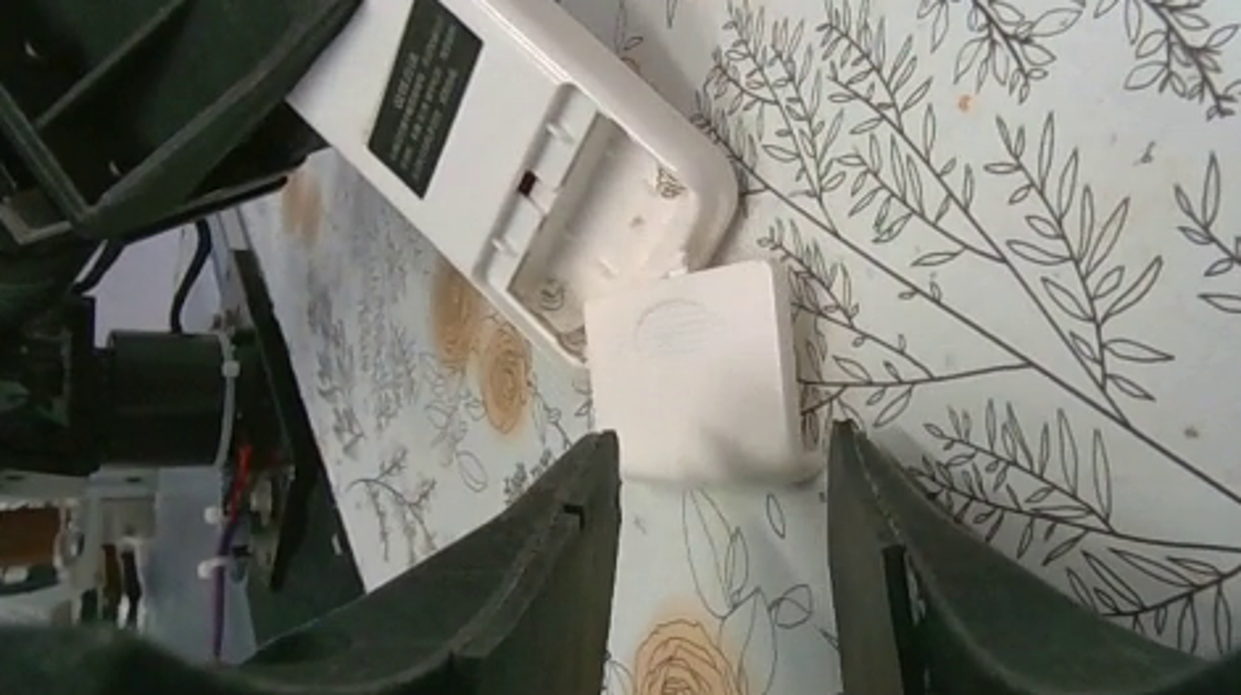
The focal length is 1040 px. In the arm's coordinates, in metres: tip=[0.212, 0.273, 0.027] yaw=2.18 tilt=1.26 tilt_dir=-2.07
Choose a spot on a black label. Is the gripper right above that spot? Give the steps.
Black label: pixel (436, 48)
Where the gripper would land: (792, 458)
Offset right in the picture ≈ -0.050 m
Offset up in the picture ≈ 0.073 m
Picture right, in the arm's axes = (cos(yaw), sin(yaw)) = (cos(2.18), sin(2.18)) = (-0.572, 0.820)
Picture up, in the arm's axes = (-sin(yaw), cos(yaw)) = (-0.820, -0.572)
Move = offset right × picture right + offset up × picture up = -0.050 × (-0.572, 0.820) + 0.073 × (-0.820, -0.572) = (-0.031, -0.083) m
New position = tip + move = (0.212, 0.273) + (-0.031, -0.083) = (0.181, 0.190) m
Distance to move = √((-0.031)² + (-0.083)²) = 0.089 m
Lined up (within 0.02 m)? 0.089 ≥ 0.02, so no
